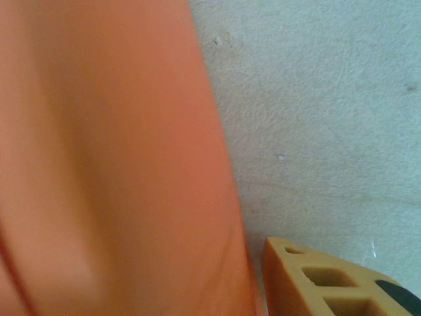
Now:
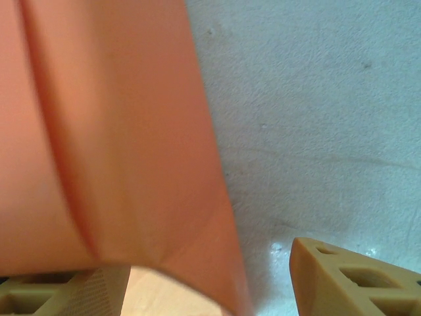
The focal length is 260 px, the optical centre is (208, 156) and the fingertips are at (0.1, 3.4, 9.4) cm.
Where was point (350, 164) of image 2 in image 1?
[386, 205]
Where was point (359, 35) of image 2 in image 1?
[403, 51]
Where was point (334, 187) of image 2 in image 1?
[365, 231]
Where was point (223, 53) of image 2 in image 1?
[232, 68]
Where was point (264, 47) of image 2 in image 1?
[283, 61]
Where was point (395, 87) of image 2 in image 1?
out of view
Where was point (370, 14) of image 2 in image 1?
[418, 25]
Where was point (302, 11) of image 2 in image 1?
[331, 18]
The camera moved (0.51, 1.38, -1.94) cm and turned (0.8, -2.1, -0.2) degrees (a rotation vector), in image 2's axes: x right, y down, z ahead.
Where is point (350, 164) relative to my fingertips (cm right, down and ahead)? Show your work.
Same point in image 1: (386, 205)
Lens distortion: small
With the camera's turn undone = (386, 205) rotated by (-0.8, 2.1, 0.2) degrees = (401, 211)
Parallax in x = 401 - 350 = 51 px
Pixels from centre = 401 - 208 = 193 px
Depth = (focal length * move right - pixels from centre * move ahead) / parallax = (260 * 0.51 - 193 * (-1.94)) / 51 = (132.6 - (-374.42)) / 51 = 507.02 / 51 = 9.9 cm
Right of the camera = (x - centre x) * depth / focal length = (350 - 208) * 9.9 / 260 = 5.4 cm
Down from the camera = (y - centre y) * depth / focal length = (164 - 156) * 9.9 / 260 = 0.3 cm
From the fingertips = (right, down, depth) - fingertips = (5.4, 0.3, 9.9) - (0.1, 3.4, 9.4) = (5.3, -3.1, 0.5) cm
Between the fingers? no
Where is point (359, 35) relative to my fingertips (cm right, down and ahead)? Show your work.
Same point in image 1: (403, 51)
Lens distortion: small
With the camera's turn undone = (403, 51) rotated by (-0.8, 2.1, 0.2) degrees = (418, 53)
Parallax in x = 418 - 359 = 59 px
Pixels from centre = 418 - 208 = 210 px
Depth = (focal length * move right - pixels from centre * move ahead) / parallax = (260 * 0.51 - 210 * (-1.94)) / 59 = (132.6 - (-407.4)) / 59 = 540 / 59 = 9.2 cm
Right of the camera = (x - centre x) * depth / focal length = (359 - 208) * 9.2 / 260 = 5.3 cm
Down from the camera = (y - centre y) * depth / focal length = (35 - 156) * 9.2 / 260 = -4.3 cm
From the fingertips = (right, down, depth) - fingertips = (5.3, -4.3, 9.2) - (0.1, 3.4, 9.4) = (5.2, -7.7, -0.2) cm
Between the fingers? no
